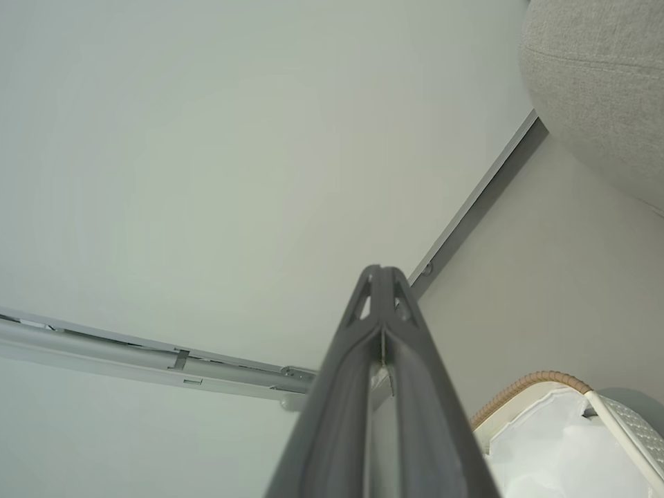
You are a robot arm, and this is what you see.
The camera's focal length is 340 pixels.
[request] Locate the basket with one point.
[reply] 648,443
